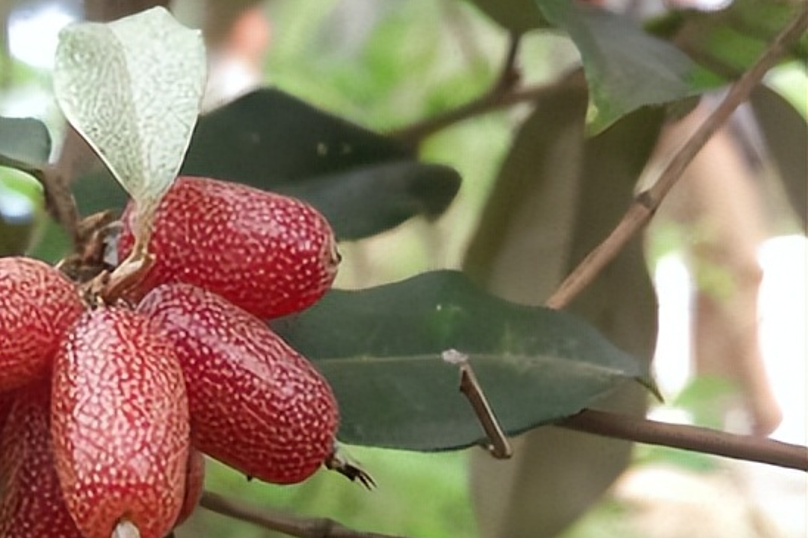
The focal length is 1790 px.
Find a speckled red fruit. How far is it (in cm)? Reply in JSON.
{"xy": [120, 425], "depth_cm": 15.2}
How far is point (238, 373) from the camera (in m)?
0.163
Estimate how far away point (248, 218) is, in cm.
17.2
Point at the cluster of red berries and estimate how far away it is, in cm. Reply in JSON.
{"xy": [123, 383], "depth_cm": 15.4}
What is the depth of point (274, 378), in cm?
16.4
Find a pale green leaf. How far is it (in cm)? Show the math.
Position in the image: (133, 95)
Edges: (118, 19), (154, 204)
Size in the image = √((154 − 118)² + (204 − 19)²) = 188 px
Actual size ≈ 1.7 cm
Depth = focal length × actual size / size in the image = 1790 × 1.7 / 188 = 16.2 cm
